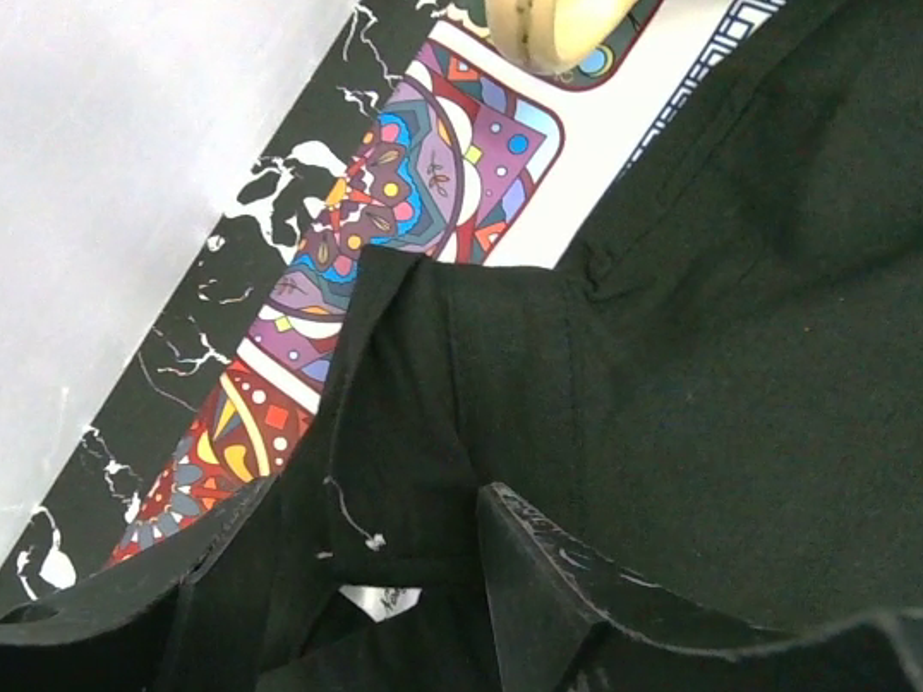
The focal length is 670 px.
Zoomed in at the bottom of this image and scrolling up, which of the white label at [381, 600] or the collar at [419, 392] comes into view first? The white label.
Which of the white label at [381, 600] or the collar at [419, 392] has the larger y coordinate if y increases downward in the image? The white label.
